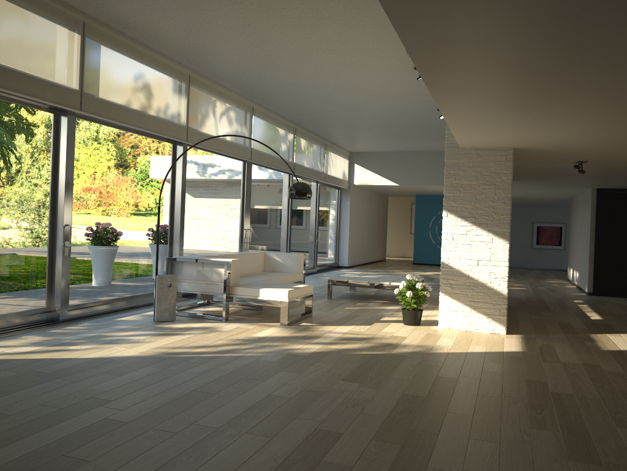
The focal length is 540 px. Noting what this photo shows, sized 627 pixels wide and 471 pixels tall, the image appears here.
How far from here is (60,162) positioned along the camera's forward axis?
211 inches

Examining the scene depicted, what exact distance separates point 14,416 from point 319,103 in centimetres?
688

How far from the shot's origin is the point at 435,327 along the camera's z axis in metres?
5.93

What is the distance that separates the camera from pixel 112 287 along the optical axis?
20.0 ft

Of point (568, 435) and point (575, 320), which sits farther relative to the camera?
point (575, 320)

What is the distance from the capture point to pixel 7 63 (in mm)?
4552

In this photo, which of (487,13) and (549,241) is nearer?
(487,13)

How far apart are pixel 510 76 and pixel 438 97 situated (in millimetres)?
611

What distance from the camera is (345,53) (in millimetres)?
6249

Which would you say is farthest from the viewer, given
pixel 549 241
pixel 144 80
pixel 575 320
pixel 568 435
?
pixel 549 241

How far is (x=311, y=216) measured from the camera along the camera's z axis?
12.2 m

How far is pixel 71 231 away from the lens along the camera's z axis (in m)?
5.51

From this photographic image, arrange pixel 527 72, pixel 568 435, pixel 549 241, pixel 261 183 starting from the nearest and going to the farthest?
pixel 568 435
pixel 527 72
pixel 261 183
pixel 549 241

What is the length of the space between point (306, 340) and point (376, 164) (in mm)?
9583

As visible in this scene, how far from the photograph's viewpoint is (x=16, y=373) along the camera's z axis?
3.58 m

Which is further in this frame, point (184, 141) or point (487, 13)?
point (184, 141)

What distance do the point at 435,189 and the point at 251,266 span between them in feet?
27.9

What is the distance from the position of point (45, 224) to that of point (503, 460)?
15.1 feet

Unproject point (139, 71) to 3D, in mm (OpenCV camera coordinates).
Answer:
(-1972, -1781, 6167)

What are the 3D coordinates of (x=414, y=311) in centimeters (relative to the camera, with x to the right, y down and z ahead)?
(110, 91, 595)

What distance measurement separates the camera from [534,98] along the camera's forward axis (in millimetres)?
3609

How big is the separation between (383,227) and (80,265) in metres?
13.4

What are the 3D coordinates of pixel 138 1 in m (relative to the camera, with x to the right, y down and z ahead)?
(-1.61, -2.08, 4.99)
